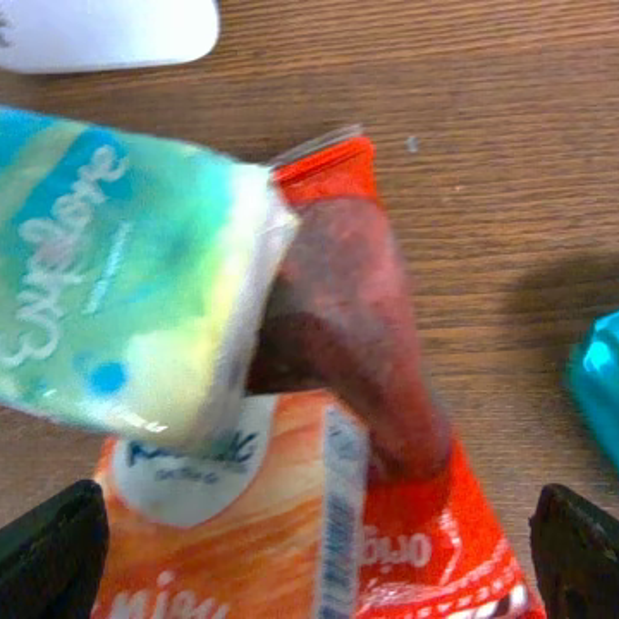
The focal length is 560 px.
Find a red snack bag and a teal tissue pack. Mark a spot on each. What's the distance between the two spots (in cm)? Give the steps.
Red snack bag: pixel (339, 334), depth ≈ 11.7 cm
Teal tissue pack: pixel (78, 241), depth ≈ 9.6 cm
Gap across the image ≈ 4.9 cm
Depth gap = 11.7 - 9.6 = 2.1 cm
Total distance = √(gap across the image² + depth gap²) = √(4.9² + 2.1²) = 5.3 cm
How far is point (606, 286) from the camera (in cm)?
16.5
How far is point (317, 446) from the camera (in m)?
0.101
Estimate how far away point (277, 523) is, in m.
0.095
